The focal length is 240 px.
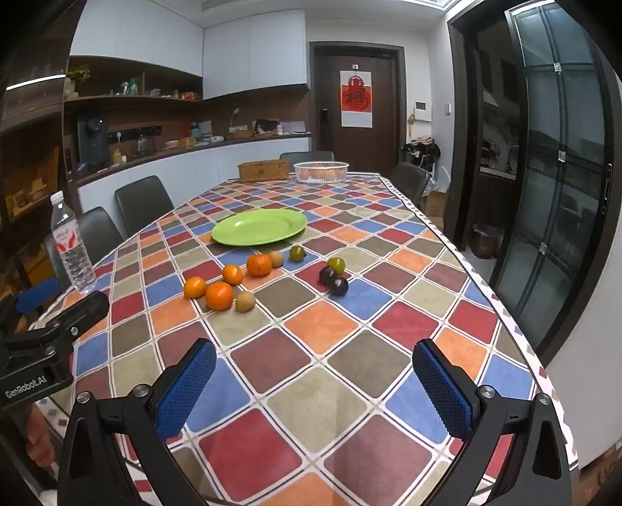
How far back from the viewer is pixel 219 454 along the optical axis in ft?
0.467

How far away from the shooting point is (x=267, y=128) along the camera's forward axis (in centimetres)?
204.6

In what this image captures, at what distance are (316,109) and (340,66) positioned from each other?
2.036 ft

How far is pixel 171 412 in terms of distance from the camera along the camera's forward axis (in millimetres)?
60

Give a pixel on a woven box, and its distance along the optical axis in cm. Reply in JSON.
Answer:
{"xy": [263, 170], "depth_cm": 111.4}

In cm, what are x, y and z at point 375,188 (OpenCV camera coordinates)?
(24.6, -32.3, 91.7)

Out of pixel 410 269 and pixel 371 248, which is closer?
pixel 410 269

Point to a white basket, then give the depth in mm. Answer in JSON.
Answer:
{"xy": [321, 171], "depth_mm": 994}

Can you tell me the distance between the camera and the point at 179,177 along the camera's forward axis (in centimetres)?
145.2

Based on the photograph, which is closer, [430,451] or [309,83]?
[430,451]

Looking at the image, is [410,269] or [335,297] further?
[410,269]

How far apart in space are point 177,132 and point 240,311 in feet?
8.088

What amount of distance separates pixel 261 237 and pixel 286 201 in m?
0.295

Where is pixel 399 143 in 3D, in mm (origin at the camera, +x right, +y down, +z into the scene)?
(885, -1301, 2143)

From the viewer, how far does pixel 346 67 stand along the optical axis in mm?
1877

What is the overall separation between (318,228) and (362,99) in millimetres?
2335

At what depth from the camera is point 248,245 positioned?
477 millimetres

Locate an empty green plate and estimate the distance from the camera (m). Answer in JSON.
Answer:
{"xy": [259, 227], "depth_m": 0.558}

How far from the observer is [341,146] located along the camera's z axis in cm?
235.8

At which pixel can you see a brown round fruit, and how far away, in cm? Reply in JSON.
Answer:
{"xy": [245, 301], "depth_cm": 29.6}

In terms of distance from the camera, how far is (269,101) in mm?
1960

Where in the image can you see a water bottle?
[72, 249]
